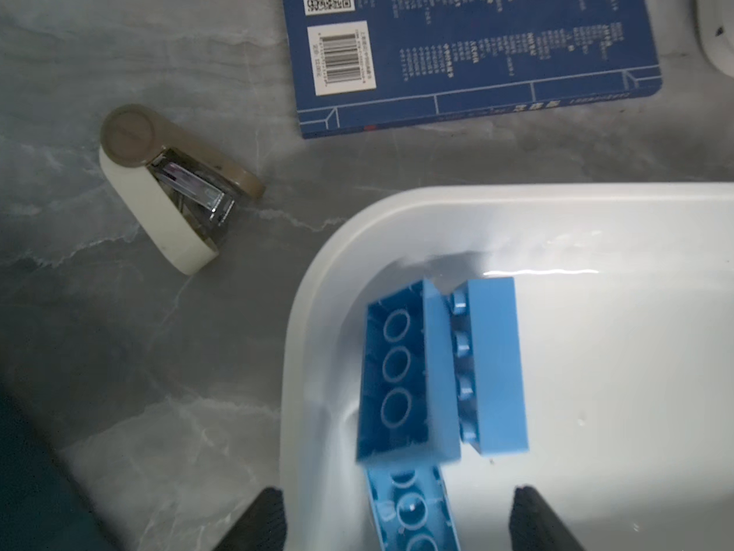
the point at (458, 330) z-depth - 15.4 centimetres
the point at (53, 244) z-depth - 20.0 centimetres
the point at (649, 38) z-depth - 19.0 centimetres
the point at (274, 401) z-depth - 18.2 centimetres
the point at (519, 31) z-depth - 19.5 centimetres
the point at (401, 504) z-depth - 15.2 centimetres
